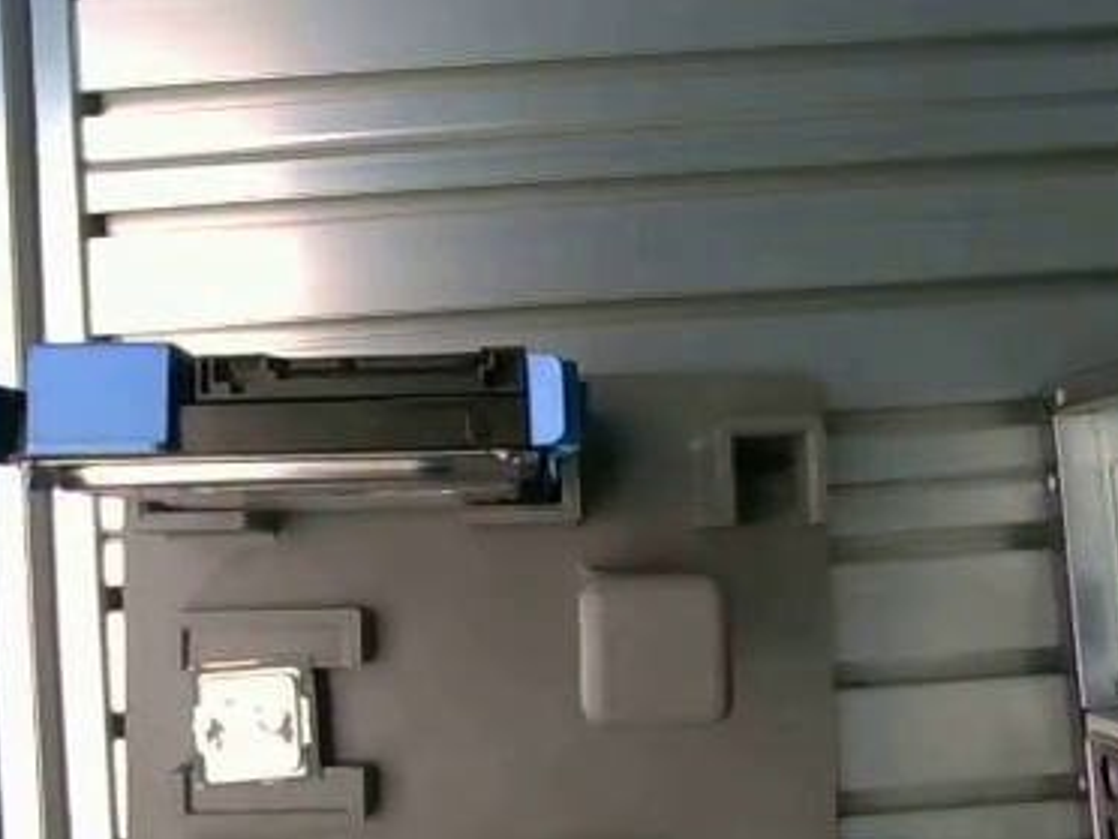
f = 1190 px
the small chip real width: 3.5 cm.
range to the small chip: 35.3 cm.
depth order the disk vs the grey holder tray - farther: The grey holder tray.
